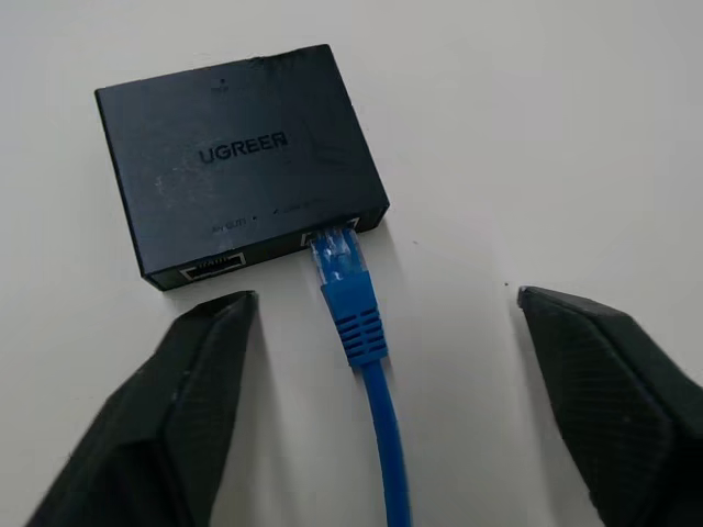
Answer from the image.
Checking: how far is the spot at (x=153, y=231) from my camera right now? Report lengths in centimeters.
Around 8.9 centimeters.
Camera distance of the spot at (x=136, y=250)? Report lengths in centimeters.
8.7 centimeters or so.
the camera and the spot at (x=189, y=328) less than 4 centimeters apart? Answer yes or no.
no
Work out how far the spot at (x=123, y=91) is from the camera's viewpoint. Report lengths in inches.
Depth: 3.7 inches.
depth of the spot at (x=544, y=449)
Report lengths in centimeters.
Approximately 10.3 centimeters.
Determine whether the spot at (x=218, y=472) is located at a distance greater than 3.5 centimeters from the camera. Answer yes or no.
yes
